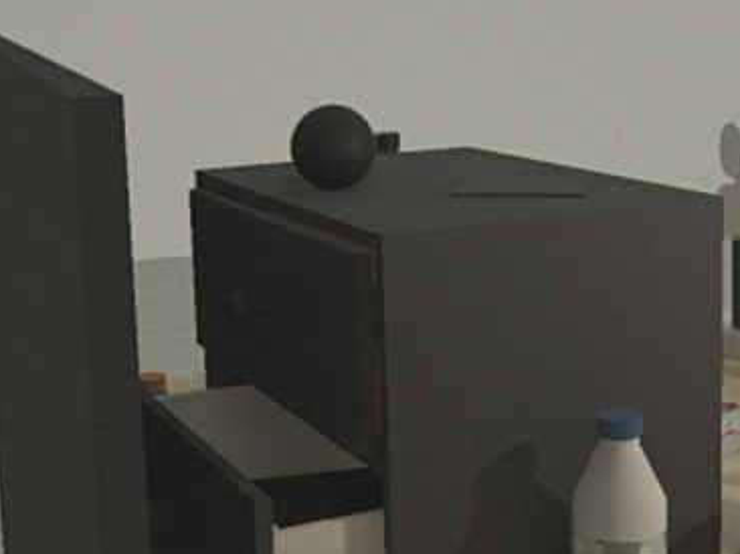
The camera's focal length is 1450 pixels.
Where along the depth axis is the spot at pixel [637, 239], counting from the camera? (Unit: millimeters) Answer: 1007 mm
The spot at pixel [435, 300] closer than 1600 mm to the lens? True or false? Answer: true
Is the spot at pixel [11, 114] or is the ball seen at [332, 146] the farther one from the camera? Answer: the ball seen at [332, 146]
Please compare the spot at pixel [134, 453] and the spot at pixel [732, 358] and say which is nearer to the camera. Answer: the spot at pixel [134, 453]
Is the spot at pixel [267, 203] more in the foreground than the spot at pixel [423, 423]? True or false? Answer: false
